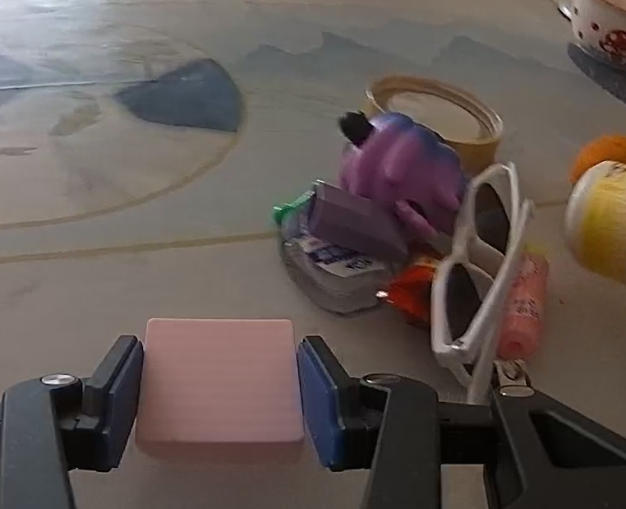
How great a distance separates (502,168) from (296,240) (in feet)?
0.311

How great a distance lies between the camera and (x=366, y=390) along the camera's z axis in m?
0.117

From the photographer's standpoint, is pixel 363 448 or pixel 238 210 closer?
pixel 363 448

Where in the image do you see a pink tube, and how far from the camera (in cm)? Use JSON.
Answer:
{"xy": [527, 307], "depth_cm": 22.1}

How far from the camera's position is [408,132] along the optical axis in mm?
229

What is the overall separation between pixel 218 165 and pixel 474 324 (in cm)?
15.0

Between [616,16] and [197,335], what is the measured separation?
53.5cm

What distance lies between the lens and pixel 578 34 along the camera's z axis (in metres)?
0.556

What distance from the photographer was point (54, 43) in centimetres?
35.5

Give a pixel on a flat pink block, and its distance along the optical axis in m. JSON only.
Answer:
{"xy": [220, 386], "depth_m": 0.146}

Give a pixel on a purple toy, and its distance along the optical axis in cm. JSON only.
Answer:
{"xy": [397, 159], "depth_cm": 22.5}

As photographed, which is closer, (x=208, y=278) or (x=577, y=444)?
(x=577, y=444)

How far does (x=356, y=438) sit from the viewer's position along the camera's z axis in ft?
0.355

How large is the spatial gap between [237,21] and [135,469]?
1.183 feet

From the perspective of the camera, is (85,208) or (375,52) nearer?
(85,208)

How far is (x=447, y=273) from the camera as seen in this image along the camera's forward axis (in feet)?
0.649

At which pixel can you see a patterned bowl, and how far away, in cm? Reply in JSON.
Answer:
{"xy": [617, 28], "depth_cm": 51.3}

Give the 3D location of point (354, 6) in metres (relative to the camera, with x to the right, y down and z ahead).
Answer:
(0.041, -0.217, 0.515)

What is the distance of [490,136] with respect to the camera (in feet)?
1.025

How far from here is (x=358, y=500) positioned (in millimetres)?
164

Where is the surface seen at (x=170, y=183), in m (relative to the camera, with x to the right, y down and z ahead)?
(-0.062, -0.031, 0.262)
